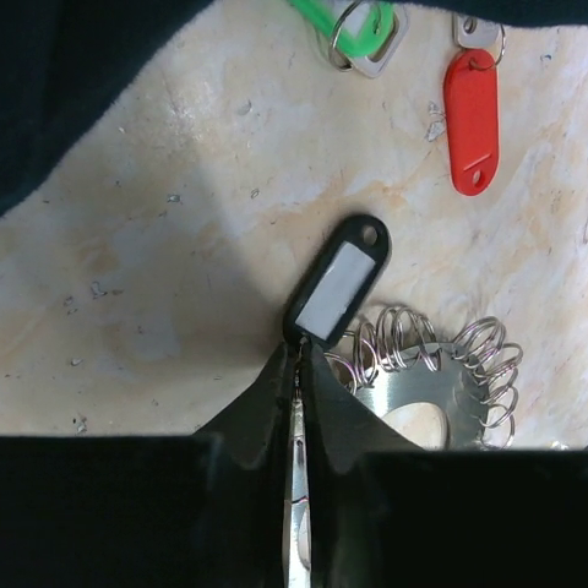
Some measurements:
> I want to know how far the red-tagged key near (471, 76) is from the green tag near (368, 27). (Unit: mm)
~45 mm.
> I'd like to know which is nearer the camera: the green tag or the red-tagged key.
The green tag.
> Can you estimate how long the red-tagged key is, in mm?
~48 mm.
